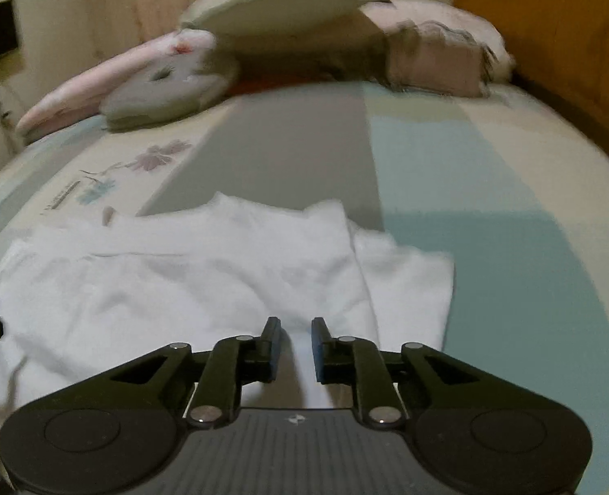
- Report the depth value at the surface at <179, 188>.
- 31.1 centimeters
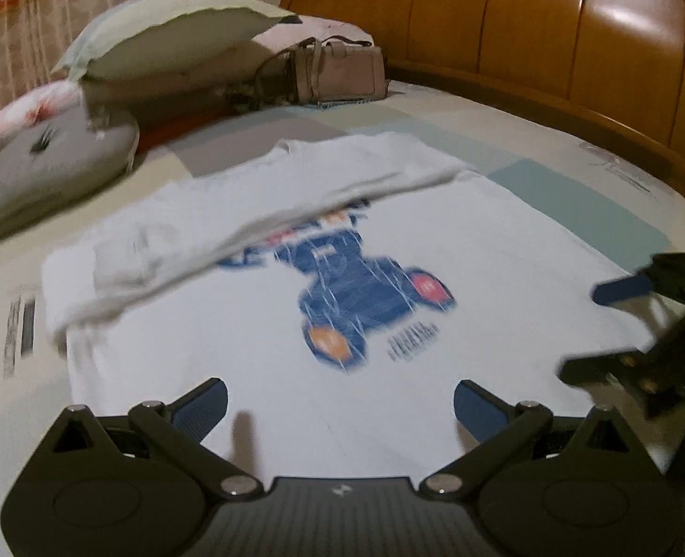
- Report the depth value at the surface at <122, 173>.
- 42.9 centimeters
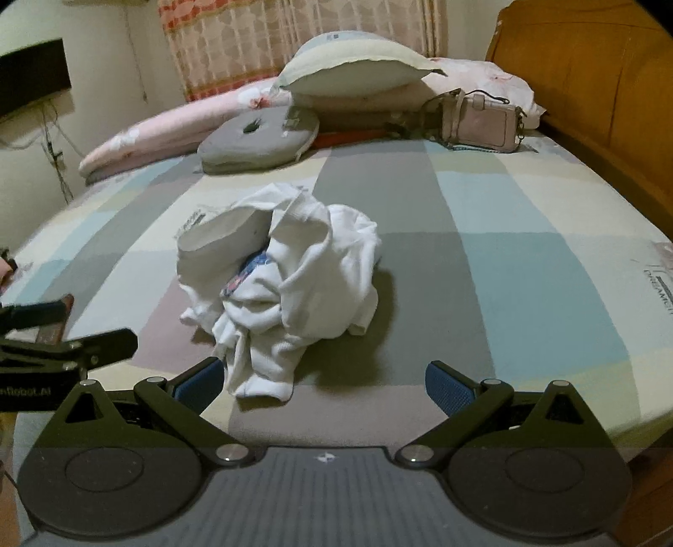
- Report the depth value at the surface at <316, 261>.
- 21.6 centimeters
